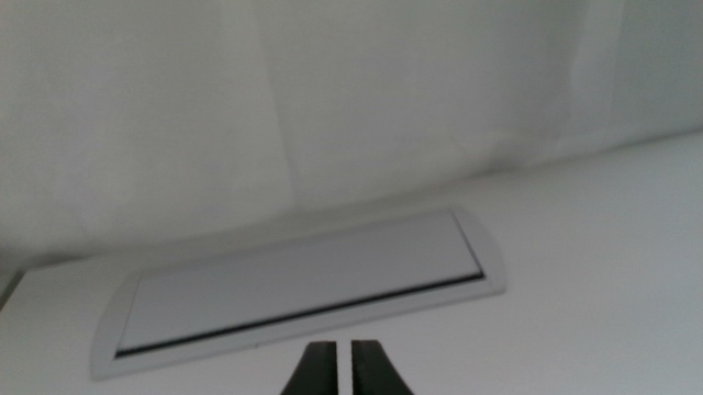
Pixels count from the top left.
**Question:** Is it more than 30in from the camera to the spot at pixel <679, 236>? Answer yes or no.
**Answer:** no

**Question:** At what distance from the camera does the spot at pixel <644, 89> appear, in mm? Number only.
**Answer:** 484

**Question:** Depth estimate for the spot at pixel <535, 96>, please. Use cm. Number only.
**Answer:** 47.3

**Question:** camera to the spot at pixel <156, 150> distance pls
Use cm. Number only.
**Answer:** 44.9

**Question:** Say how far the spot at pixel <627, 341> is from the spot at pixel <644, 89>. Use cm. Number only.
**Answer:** 28.0

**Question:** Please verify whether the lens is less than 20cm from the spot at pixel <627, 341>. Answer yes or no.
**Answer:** no

